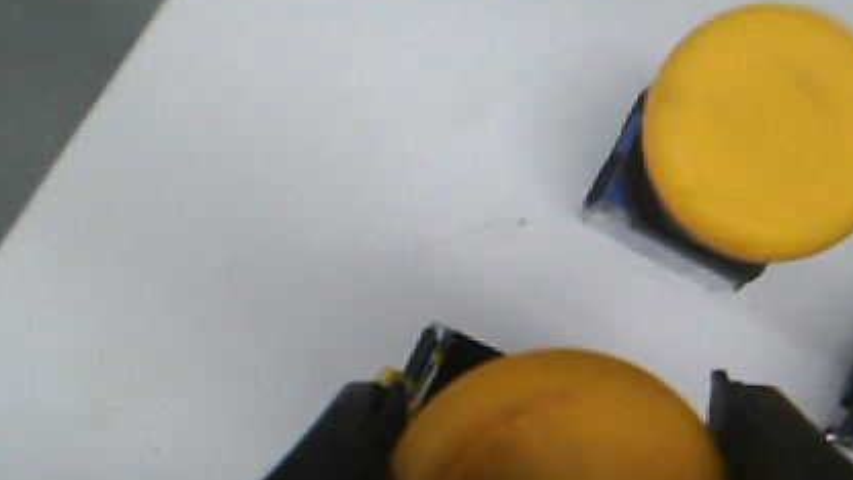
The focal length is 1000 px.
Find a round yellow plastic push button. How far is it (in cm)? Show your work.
Location: (769, 132)
Opposite edges: (769, 5), (769, 261)
Apparent size = 261 − 5 = 256 px
Physical size ≈ 3.8 cm
Distance from the camera = focal length × physical size / apparent size = 1000 × 3.8 / 256 = 14.8 cm
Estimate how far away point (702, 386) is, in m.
0.218
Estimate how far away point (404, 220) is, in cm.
21.7
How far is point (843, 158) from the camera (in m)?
0.149
